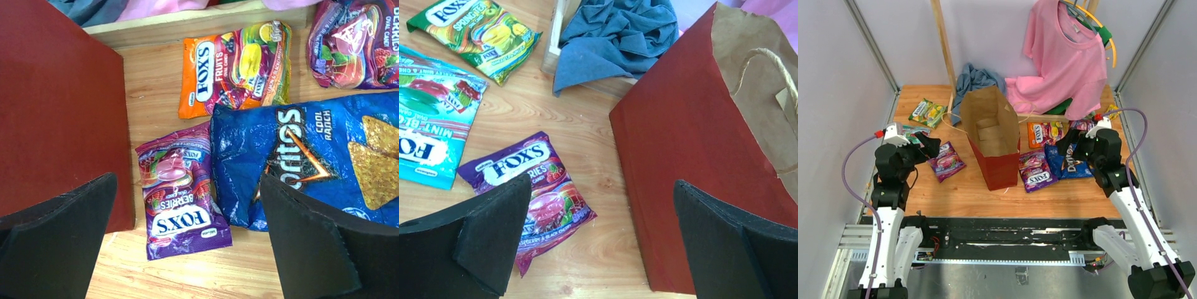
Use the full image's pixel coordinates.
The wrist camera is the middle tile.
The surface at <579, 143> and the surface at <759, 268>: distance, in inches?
14.4 inches

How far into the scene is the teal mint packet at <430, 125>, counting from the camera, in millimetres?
300 millimetres

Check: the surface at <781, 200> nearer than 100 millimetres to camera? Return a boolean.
False

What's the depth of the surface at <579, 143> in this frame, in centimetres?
42.1 centimetres

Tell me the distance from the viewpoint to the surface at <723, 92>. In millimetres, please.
215 millimetres

